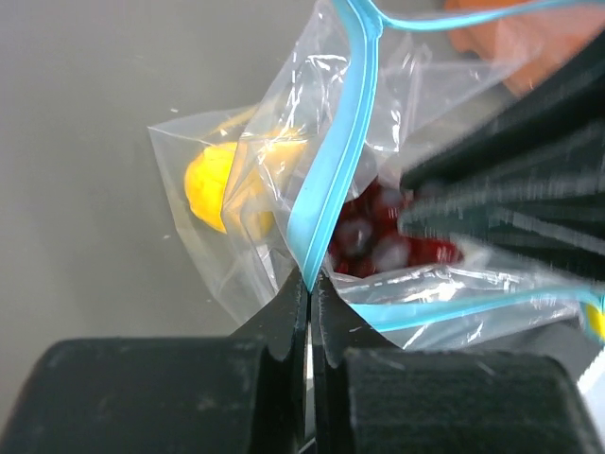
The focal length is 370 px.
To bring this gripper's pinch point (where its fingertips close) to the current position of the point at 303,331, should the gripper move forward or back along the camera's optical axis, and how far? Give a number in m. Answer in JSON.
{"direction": "back", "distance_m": 0.061}

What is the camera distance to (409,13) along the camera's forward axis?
0.371 m

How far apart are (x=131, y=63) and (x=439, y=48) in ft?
0.944

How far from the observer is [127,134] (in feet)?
0.817

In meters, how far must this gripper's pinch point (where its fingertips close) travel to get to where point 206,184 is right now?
0.105

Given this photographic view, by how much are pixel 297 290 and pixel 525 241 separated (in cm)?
8.6

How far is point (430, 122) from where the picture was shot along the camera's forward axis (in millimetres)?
331

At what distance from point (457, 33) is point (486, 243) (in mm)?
329

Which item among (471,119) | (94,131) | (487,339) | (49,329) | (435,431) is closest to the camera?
(435,431)

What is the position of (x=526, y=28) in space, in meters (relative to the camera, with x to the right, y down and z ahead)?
(0.212, -0.192, 0.353)

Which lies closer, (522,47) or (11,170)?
(11,170)

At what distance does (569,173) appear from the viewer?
0.332ft

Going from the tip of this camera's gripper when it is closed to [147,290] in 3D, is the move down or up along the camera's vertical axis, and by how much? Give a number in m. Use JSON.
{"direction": "down", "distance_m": 0.022}

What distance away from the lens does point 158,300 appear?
239mm

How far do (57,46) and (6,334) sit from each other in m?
0.183

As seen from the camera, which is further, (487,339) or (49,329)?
(487,339)

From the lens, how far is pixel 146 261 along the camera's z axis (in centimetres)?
24.0

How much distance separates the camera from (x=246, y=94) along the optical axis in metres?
0.288

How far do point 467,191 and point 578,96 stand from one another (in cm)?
4.1

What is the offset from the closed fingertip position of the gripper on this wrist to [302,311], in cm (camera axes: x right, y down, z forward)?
(-0.2, 0.3, -5.1)

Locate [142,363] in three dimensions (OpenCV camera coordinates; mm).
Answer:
(-15, 12, 33)

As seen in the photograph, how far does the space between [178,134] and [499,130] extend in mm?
212

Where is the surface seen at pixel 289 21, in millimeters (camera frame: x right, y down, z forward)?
(-15, -178, 316)

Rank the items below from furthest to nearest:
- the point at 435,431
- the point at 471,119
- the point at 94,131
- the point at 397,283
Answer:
the point at 471,119, the point at 94,131, the point at 397,283, the point at 435,431

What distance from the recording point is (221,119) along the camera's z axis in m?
0.277

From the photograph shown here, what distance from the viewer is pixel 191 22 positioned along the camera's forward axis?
281 millimetres
